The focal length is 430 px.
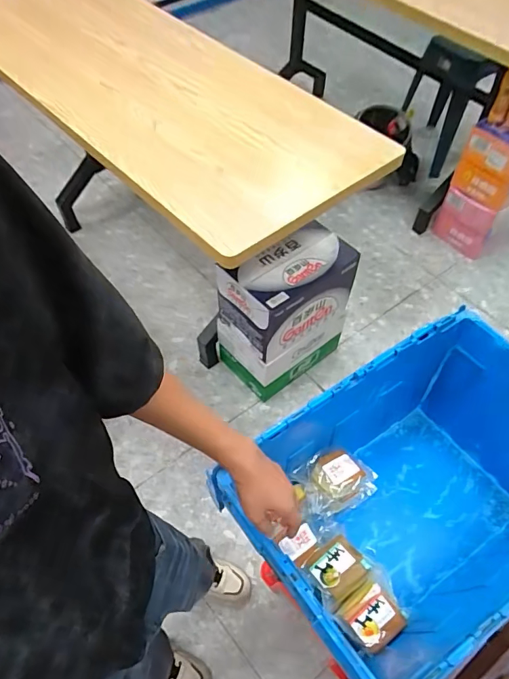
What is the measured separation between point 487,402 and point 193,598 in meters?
0.724

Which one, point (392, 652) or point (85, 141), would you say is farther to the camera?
point (85, 141)

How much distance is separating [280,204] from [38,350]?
0.984m

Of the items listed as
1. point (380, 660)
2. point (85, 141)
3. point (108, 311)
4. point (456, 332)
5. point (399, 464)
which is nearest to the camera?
point (108, 311)

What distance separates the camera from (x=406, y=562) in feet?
2.667

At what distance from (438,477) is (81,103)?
4.830ft

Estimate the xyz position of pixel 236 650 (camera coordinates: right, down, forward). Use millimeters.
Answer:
(-54, 924, 1074)

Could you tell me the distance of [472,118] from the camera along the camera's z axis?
7.841 ft

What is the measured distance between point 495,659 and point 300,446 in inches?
32.43

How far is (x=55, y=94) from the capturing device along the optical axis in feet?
4.944

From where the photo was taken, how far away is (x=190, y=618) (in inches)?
44.12

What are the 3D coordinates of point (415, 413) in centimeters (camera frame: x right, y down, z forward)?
(39.8, 20.6, 105.5)

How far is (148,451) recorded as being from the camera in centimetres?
145.0

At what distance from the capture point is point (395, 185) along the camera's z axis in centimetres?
253.4

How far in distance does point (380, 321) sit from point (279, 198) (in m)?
0.926

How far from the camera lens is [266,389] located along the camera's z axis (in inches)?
63.24

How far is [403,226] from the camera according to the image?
2.400 metres

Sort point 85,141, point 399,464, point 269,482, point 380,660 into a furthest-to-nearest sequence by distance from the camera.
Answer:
point 85,141, point 399,464, point 380,660, point 269,482

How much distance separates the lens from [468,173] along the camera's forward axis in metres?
2.086

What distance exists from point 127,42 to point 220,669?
1980 mm

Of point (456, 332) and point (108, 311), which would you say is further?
point (456, 332)

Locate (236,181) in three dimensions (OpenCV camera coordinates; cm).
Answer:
(-5.1, -37.3, 125.1)
